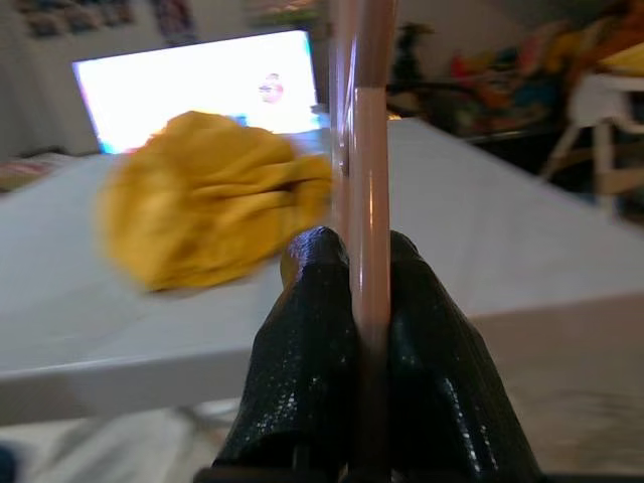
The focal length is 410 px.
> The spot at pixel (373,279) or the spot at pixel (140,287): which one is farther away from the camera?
spot at pixel (140,287)
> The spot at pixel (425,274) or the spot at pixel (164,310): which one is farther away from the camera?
spot at pixel (164,310)
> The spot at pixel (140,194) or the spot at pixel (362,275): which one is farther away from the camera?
spot at pixel (140,194)
